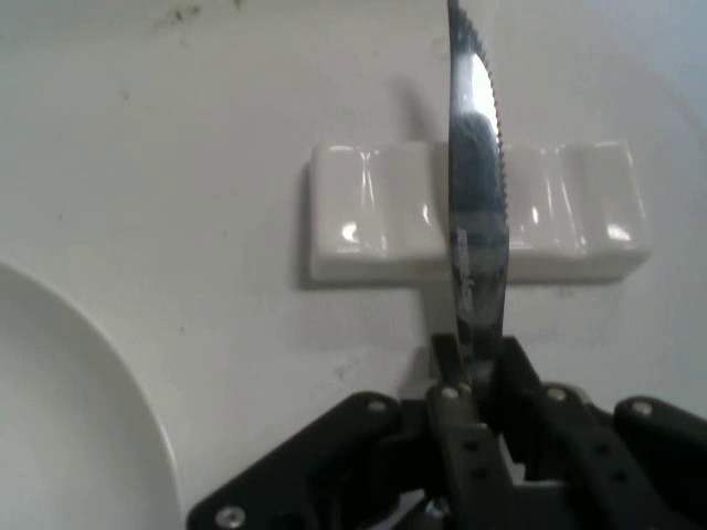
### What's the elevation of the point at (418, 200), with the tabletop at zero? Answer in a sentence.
Its height is 0.017 metres.

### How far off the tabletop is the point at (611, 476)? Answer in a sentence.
Its height is 0.103 metres.

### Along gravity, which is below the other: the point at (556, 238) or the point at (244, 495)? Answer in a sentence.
The point at (556, 238) is lower.

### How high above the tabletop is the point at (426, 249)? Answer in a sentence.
It's 0.019 metres up.

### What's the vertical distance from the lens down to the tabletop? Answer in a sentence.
The camera is at 0.209 metres.

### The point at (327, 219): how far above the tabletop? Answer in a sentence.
Its height is 0.018 metres.

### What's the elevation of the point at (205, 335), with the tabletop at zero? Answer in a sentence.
Its height is 0.000 metres.

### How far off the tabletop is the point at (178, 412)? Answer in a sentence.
It's 0.000 metres up.

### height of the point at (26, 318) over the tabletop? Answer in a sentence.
It's 0.018 metres up.

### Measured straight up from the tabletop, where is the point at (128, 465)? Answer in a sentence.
Its height is 0.017 metres.

